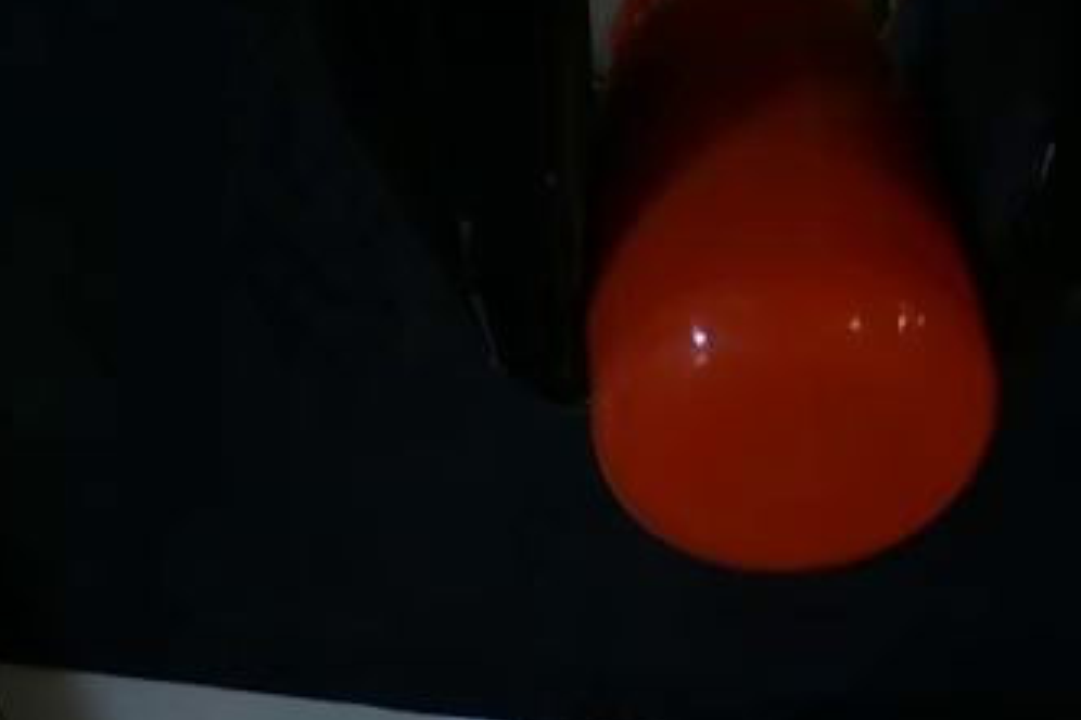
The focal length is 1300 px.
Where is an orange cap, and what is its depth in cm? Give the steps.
Position in the image: (786, 330)
Endpoints: (600, 272), (968, 272)
Apparent size = 968 - 600 = 368 px
Physical size ≈ 2.1 cm
Depth = focal length × physical size / apparent size = 1300 × 2.1 / 368 = 7.4 cm
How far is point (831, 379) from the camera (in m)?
0.070
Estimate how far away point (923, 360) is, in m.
0.069
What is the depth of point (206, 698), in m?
0.751
